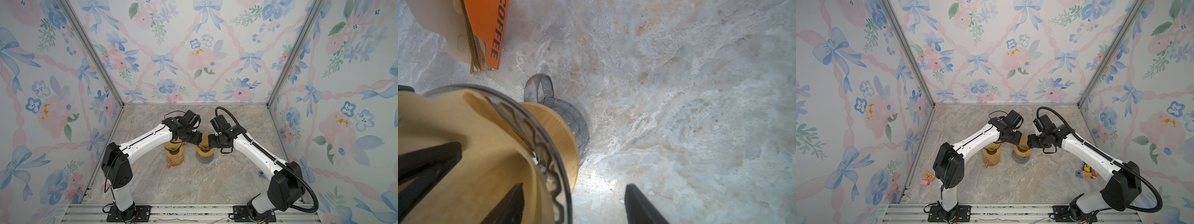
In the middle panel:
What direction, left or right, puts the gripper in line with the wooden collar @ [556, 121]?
left
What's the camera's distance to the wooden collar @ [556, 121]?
132 mm
